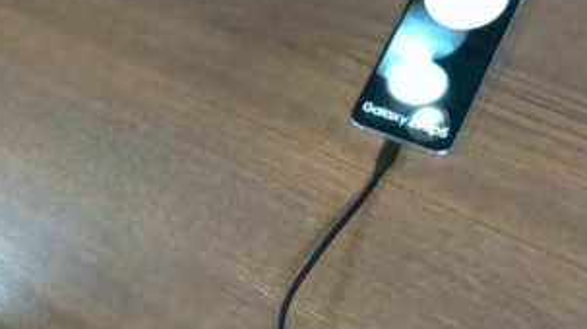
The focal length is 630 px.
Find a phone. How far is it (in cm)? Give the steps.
Location: (427, 74)
Endpoints: (402, 16), (493, 60)
Span in pixels = √((493 − 402)² + (60 − 16)²) = 101 px
Real span ≈ 7.0 cm
Distance = focal length × real span / span in pixels = 630 × 7.0 / 101 = 43.7 cm
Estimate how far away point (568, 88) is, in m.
0.402
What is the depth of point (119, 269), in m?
0.449
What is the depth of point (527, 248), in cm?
37.6
